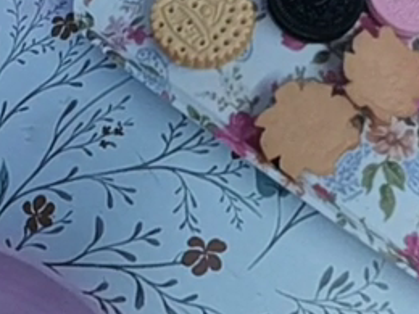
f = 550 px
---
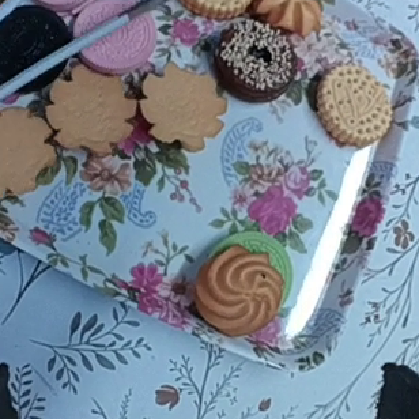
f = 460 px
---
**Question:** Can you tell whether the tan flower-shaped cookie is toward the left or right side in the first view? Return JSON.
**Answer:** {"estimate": "right"}

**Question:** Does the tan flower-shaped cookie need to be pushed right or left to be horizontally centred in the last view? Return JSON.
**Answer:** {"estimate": "right"}

